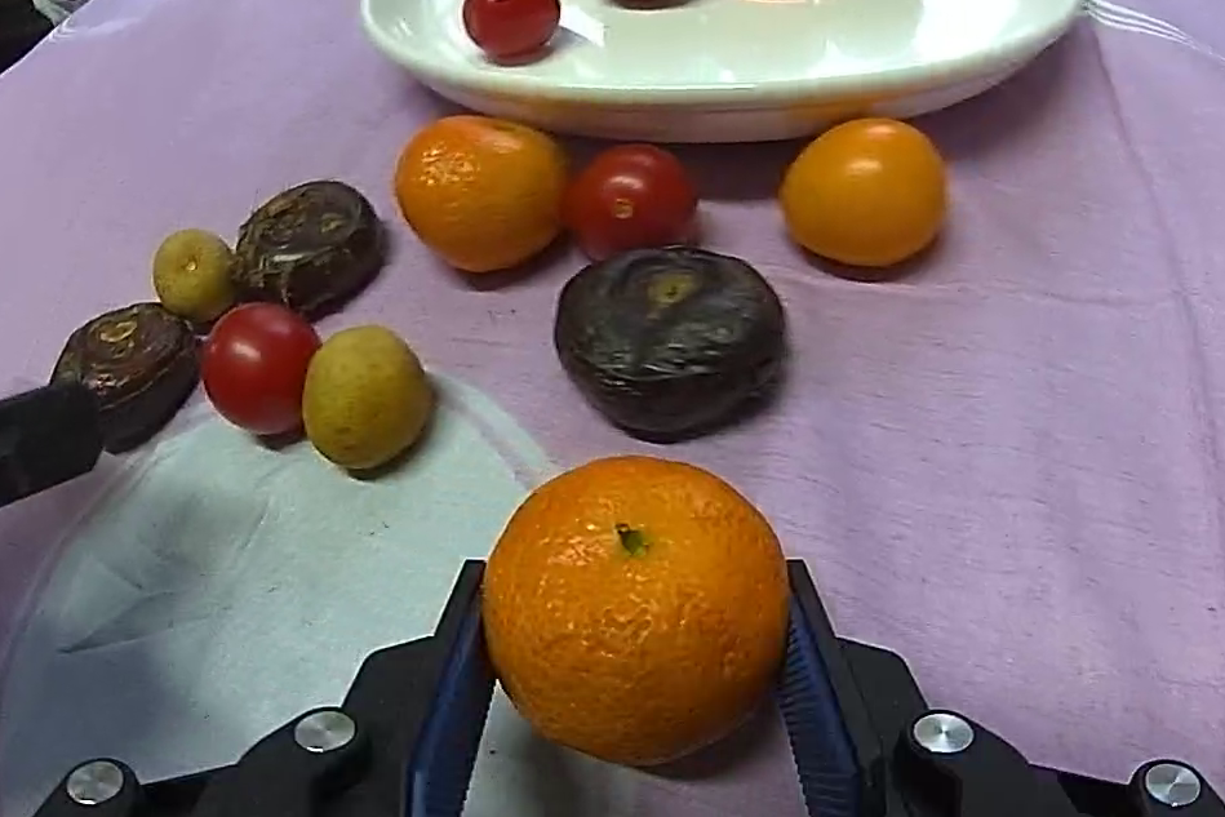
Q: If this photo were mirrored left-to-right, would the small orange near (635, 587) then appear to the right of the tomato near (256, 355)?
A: No.
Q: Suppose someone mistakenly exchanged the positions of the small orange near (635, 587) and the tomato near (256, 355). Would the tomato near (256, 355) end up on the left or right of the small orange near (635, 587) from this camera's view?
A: Right.
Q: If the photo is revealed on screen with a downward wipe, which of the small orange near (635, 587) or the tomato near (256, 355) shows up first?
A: The tomato.
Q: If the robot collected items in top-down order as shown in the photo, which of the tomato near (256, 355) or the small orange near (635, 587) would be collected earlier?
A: The tomato.
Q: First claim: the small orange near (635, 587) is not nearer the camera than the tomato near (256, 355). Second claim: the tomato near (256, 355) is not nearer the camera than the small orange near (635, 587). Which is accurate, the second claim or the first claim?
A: The second claim.
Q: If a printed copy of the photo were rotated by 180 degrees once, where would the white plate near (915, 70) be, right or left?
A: Left.
